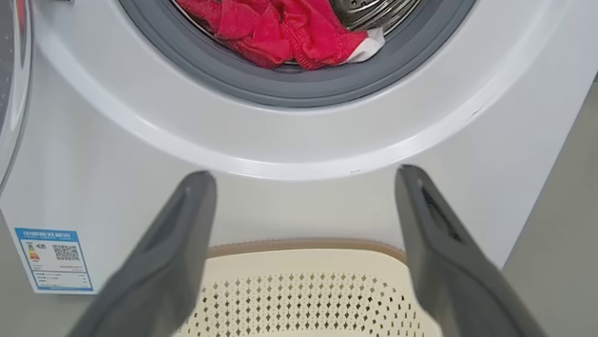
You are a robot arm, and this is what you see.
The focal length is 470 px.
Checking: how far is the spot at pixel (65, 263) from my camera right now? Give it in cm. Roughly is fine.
Looking through the camera, the spot at pixel (65, 263) is about 55 cm away.
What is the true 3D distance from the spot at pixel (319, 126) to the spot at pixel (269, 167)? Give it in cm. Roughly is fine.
distance from the spot at pixel (319, 126) to the spot at pixel (269, 167) is roughly 7 cm
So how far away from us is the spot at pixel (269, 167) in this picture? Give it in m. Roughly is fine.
The estimated depth of the spot at pixel (269, 167) from the camera is 0.49 m.
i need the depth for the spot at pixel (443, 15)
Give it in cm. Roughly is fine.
Looking through the camera, the spot at pixel (443, 15) is about 40 cm away.
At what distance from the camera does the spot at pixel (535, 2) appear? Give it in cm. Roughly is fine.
The spot at pixel (535, 2) lies at roughly 39 cm from the camera.
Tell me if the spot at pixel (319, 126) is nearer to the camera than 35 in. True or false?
true
